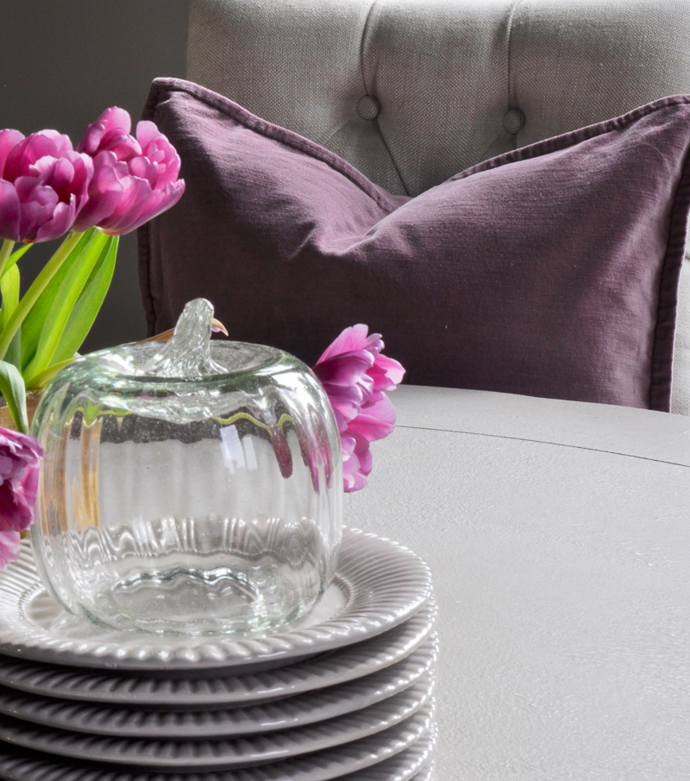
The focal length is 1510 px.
Operator: how long is the magenta flower at pixel x=360, y=396 actually, not in the image
Report lengths in centimeters. Digits only.
Robot: 9.2
Operator: the clear glass dome at pixel x=189, y=486, width
Report lengths in centimeters. Digits only.
Robot: 16.7
